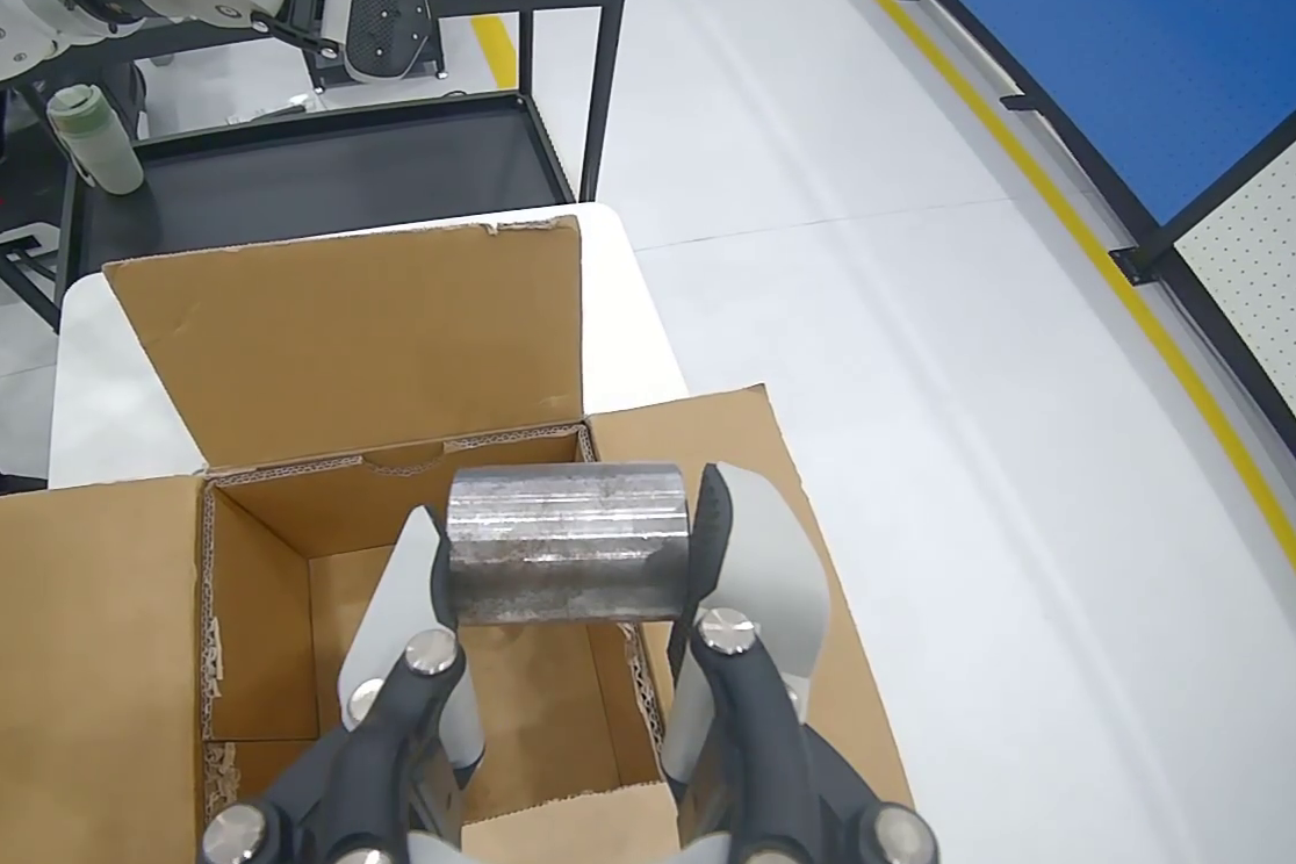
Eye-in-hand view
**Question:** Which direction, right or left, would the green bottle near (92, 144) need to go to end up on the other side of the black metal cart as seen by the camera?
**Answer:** Right

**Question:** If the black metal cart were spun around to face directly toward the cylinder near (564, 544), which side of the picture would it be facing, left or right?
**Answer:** Right

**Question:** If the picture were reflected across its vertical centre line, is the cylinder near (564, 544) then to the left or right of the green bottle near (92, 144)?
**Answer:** Left

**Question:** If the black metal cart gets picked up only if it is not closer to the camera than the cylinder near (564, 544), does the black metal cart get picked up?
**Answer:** Yes

